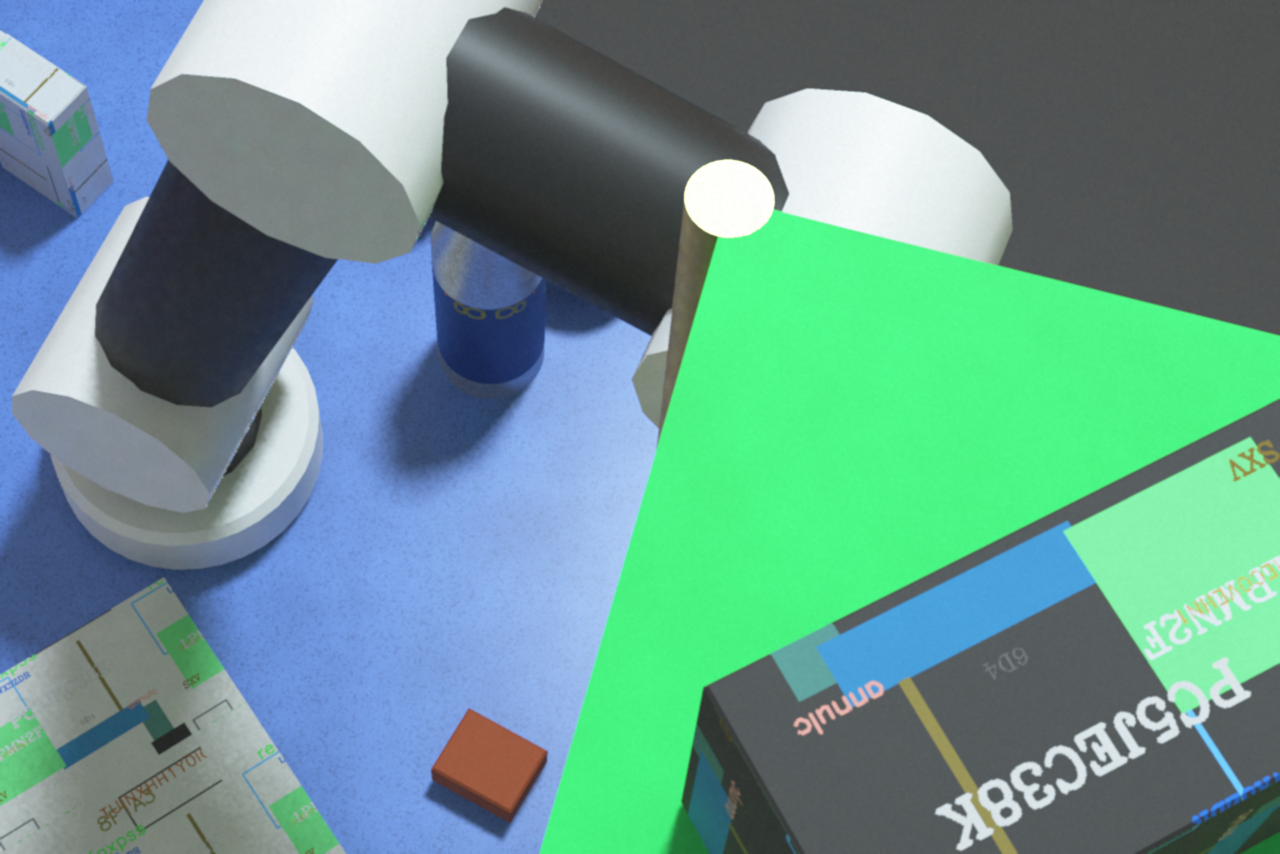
Input: Give the depth of the block at [489, 765] relative to the camera. [centimeters]
Output: 103.7 cm
Input: Distance from pixel [790, 346] to the block at [489, 765]? [centimeters]
Output: 51.7 cm
Input: From the camera, how far is the bottle at [485, 317]? [centimeters]
Output: 105.8 cm
Input: Could you work out the distance between pixel [633, 761] and the bottle at [485, 317]? [centimeters]
Output: 56.2 cm
Input: Please tell me the depth of pixel [865, 617] as seen from the camera. [centimeters]
Output: 45.1 cm
Input: Can you tell if pixel [350, 482] is closer to the camera than pixel [633, 761]?
Output: no
Input: How far are pixel [865, 617] and pixel [32, 102] from each other? [centimeters]
Output: 73.2 cm
